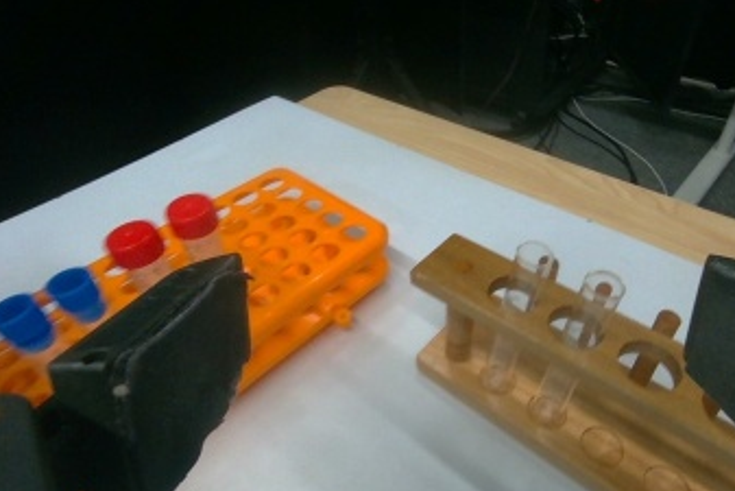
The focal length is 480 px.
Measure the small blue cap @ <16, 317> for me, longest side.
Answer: 0.9 in
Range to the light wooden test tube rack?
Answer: 9.0 in
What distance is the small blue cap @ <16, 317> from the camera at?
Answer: 6.7 in
